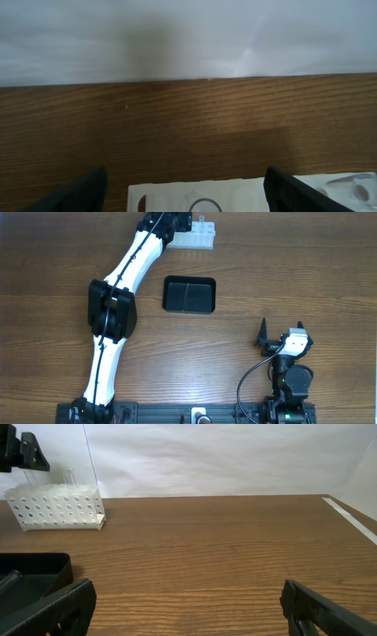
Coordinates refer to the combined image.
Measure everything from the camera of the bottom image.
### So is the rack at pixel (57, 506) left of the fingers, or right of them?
From what I can see, left.

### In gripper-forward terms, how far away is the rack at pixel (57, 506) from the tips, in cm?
Around 32.2 cm to go.

